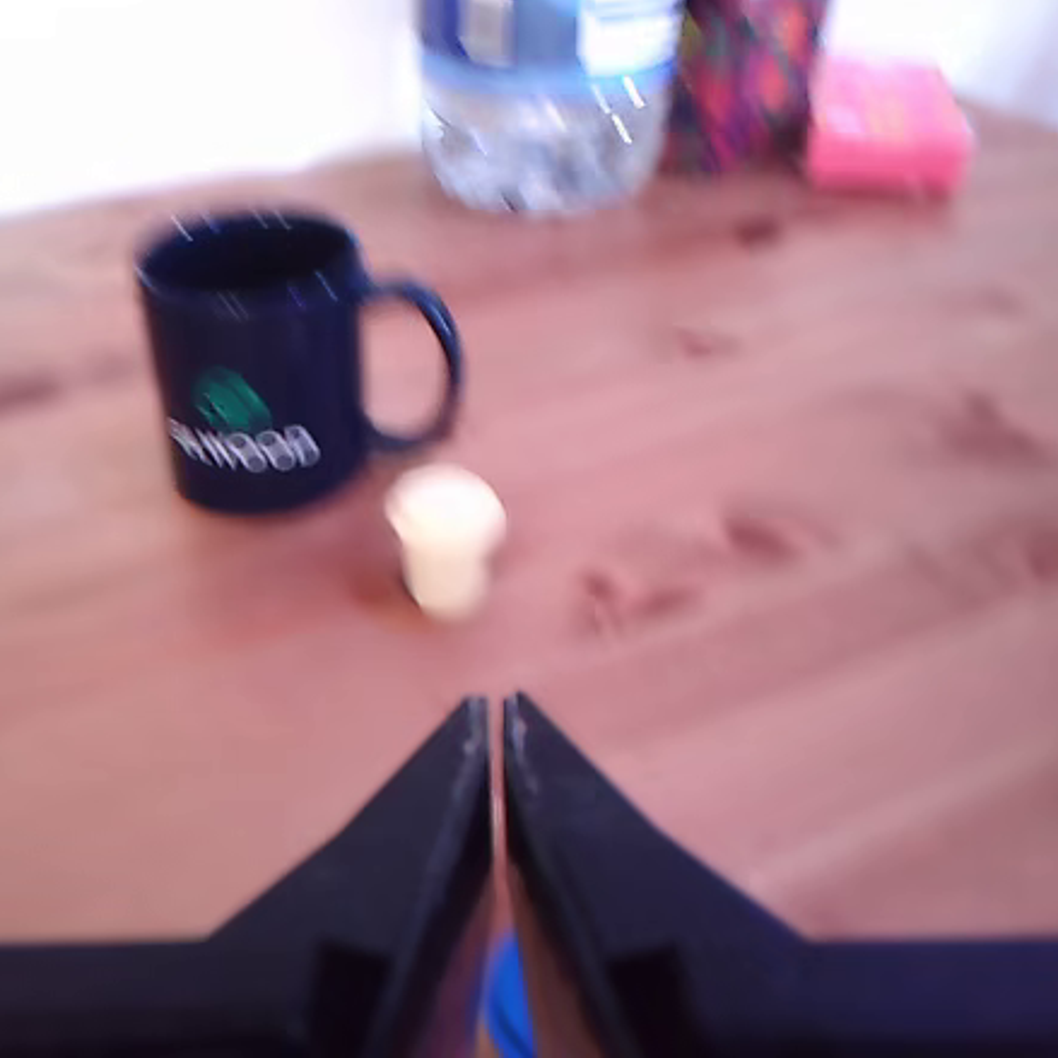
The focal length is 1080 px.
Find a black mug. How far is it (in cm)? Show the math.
Pixel: (278, 345)
Edge pixels: (156, 378), (453, 324)
Span in pixels = sqrt((453 - 156)^2 + (378 - 324)^2) = 302 px
Physical span: about 10.9 cm
Distance from the camera = focal length * physical span / span in pixels = 1080 * 10.9 / 302 = 39.0 cm
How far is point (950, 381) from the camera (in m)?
0.497
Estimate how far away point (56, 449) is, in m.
0.455
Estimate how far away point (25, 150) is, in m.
0.642
